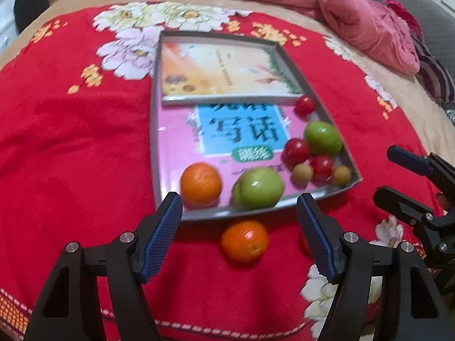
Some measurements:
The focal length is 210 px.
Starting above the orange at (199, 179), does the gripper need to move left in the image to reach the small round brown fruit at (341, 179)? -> no
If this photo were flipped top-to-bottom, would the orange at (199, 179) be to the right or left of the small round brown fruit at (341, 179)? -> left
